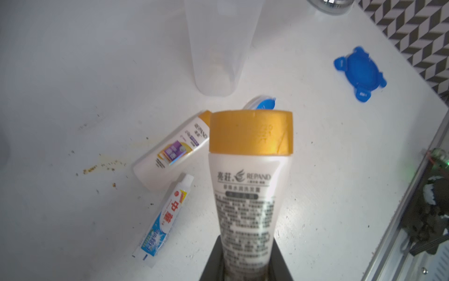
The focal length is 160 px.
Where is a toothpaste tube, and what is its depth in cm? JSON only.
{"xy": [153, 240], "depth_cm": 18.5}
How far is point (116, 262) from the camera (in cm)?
17.8
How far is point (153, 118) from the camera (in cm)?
22.3
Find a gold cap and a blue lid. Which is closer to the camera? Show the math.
Gold cap: pixel (245, 132), depth ≈ 6.7 cm
Blue lid: pixel (363, 75), depth ≈ 33.0 cm
Comparison: 6.7 < 33.0
Answer: gold cap
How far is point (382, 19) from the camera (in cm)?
44.2
